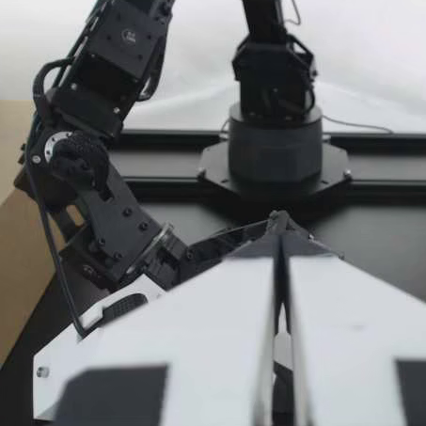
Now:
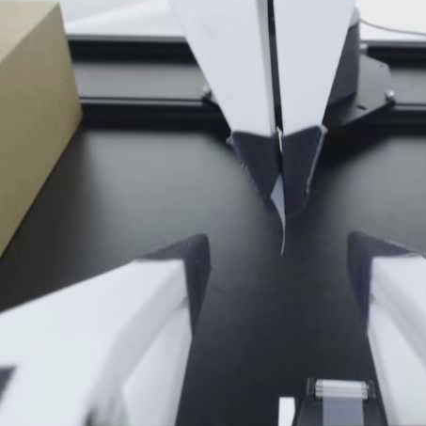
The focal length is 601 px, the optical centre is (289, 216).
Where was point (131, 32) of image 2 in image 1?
[136, 126]
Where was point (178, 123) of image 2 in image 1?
[178, 195]
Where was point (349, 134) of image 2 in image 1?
[315, 202]
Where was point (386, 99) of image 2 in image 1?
[344, 176]
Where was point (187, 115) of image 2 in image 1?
[185, 189]
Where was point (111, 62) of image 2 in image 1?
[121, 149]
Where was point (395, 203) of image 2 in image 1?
[350, 252]
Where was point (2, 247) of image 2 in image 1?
[45, 285]
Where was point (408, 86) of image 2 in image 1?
[363, 167]
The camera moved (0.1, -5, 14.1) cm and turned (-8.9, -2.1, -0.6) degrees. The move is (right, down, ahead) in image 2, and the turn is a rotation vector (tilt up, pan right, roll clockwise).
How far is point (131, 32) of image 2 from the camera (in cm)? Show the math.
Same point in image 1: (136, 126)
Lens distortion: small
Without the rotation = (136, 126) rotated by (8.9, 2.1, 0.6) degrees = (156, 27)
Disparity in x = 156 - 131 = 25 px
Pixels from centre = 156 - 289 = -133 px
Depth = (focal length * move right - pixels from centre * move ahead) / disparity = (601 * 0.1 - (-133) * 14.1) / 25 = (60.1 - (-1875.3)) / 25 = 1935.4 / 25 = 77.4 cm
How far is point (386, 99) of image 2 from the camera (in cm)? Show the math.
Same point in image 1: (344, 176)
Lens distortion: small
Without the rotation = (344, 176) rotated by (8.9, 2.1, 0.6) degrees = (369, 81)
Disparity in y = 81 - 99 = -18 px
Pixels from centre = 81 - 216 = -135 px
Depth = (focal length * move down - pixels from centre * move ahead) / disparity = (601 * (-5) - (-135) * 14.1) / (-18) = (-3005 - (-1903.5)) / (-18) = -1101.5 / (-18) = 61.2 cm
